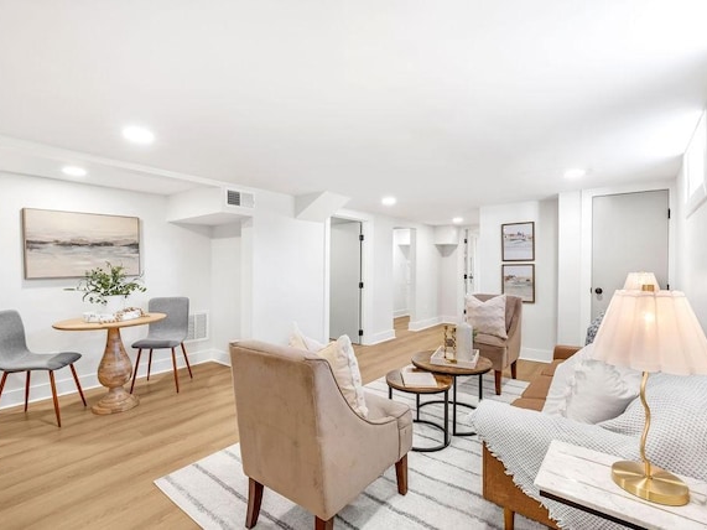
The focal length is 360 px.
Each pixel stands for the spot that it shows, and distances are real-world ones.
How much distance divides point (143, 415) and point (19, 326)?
1.35m

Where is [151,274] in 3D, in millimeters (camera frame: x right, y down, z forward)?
(-2420, 111, 4317)

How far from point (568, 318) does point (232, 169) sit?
4.23 meters

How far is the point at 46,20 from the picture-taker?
133 centimetres

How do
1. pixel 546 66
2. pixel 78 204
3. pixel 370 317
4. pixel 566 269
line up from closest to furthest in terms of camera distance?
pixel 546 66
pixel 78 204
pixel 566 269
pixel 370 317

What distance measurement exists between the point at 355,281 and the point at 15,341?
13.9ft

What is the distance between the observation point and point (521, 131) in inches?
97.1

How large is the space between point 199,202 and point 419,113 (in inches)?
112

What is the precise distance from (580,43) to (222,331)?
15.1ft

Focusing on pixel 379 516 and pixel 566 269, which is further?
pixel 566 269

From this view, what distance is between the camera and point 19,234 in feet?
11.1

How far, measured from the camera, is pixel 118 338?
11.0 feet

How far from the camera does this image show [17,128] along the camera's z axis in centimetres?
235

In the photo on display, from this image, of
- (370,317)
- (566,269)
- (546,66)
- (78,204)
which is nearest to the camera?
(546,66)

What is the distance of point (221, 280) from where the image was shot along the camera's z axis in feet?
15.7

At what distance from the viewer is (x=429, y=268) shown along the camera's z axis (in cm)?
758

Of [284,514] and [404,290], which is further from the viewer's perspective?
[404,290]

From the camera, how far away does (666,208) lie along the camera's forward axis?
12.9ft

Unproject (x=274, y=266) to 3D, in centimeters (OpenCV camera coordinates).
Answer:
(-97, 2, 441)

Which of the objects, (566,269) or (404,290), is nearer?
(566,269)

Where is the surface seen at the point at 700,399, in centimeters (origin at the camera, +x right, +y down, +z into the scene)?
(130, 50, 138)

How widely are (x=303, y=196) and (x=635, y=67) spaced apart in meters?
3.49

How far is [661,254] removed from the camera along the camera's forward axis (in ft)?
13.0
